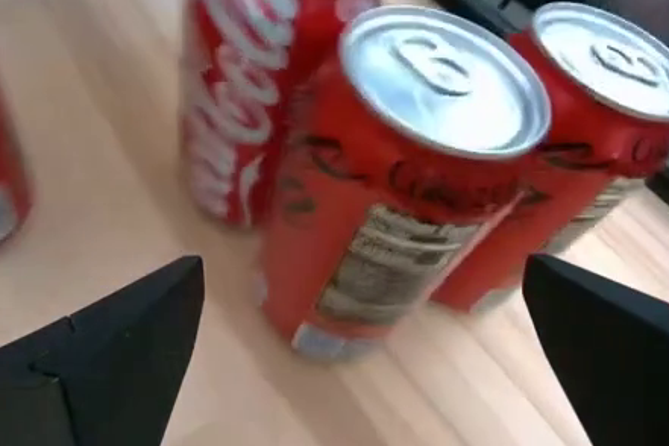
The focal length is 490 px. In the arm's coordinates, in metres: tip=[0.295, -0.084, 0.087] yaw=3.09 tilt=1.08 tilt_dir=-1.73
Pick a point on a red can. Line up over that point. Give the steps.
Red can: pixel (622, 87)
Going straight down, the gripper lands at: (294, 408)
Gap right in the picture ≈ 0.076 m
Gap up in the picture ≈ 0.061 m
Picture right, in the arm's axes = (cos(yaw), sin(yaw)) = (cos(3.09), sin(3.09)) = (-0.999, 0.052)
Picture up, in the arm's axes = (-sin(yaw), cos(yaw)) = (-0.052, -0.999)
Move = gap right · picture right + gap up · picture up = 0.076 · (-0.999, 0.052) + 0.061 · (-0.052, -0.999) = (-0.079, -0.057) m
New position = tip + move = (0.295, -0.084) + (-0.079, -0.057) = (0.216, -0.141) m
Distance to move = √((-0.079)² + (-0.057)²) = 0.097 m
Lined up already (within 0.02 m)? 0.097 ≥ 0.02, so no
